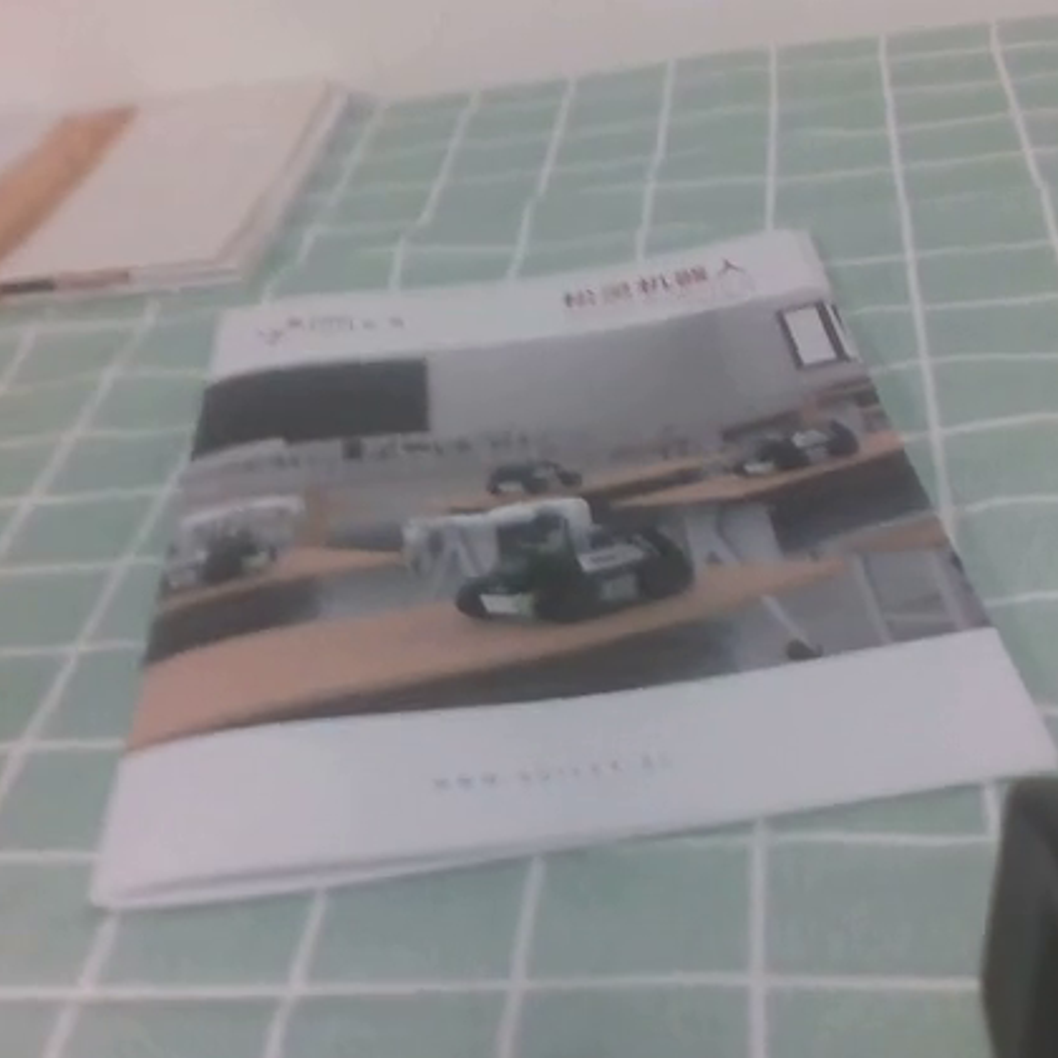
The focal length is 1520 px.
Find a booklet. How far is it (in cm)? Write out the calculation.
Position in the image: (575, 560)
Endpoints: (158, 615), (928, 499)
Size in pixels = sqrt((928 - 158)^2 + (615 - 499)^2) = 779 px
Actual size: about 20.7 cm
Distance = focal length * actual size / size in pixels = 1520 * 20.7 / 779 = 40.4 cm
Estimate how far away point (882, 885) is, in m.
0.306
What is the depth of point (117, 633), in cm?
43.2
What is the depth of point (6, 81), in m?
0.833
